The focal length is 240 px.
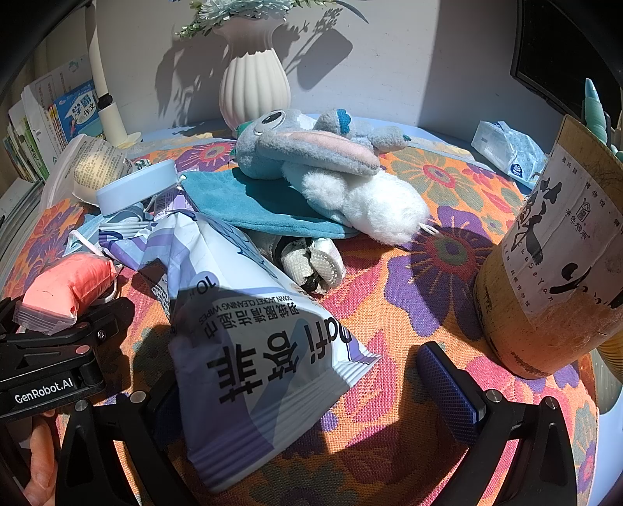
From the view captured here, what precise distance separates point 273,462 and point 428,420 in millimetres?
72

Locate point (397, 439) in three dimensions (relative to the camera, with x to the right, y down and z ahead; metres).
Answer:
(0.037, 0.072, 0.083)

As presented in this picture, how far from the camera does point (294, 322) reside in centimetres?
7.5

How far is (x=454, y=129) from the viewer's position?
312 mm

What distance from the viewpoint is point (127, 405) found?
0.054 m

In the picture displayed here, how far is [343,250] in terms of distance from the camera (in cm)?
14.6

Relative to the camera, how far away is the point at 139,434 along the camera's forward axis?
44 mm

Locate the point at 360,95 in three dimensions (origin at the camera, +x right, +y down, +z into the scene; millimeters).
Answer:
(75, -297, 306)

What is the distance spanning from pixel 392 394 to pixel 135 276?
0.572 feet

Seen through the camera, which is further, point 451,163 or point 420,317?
point 451,163

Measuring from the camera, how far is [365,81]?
283mm

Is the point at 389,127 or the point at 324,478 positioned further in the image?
the point at 389,127

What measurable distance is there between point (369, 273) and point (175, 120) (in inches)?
19.90

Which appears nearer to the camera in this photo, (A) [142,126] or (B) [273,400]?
(B) [273,400]

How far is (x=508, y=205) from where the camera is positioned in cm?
18.6

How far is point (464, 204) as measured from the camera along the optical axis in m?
0.182

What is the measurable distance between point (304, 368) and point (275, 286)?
0.028 m

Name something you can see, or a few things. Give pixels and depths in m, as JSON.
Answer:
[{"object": "wipes packet", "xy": [249, 331], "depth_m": 0.064}]
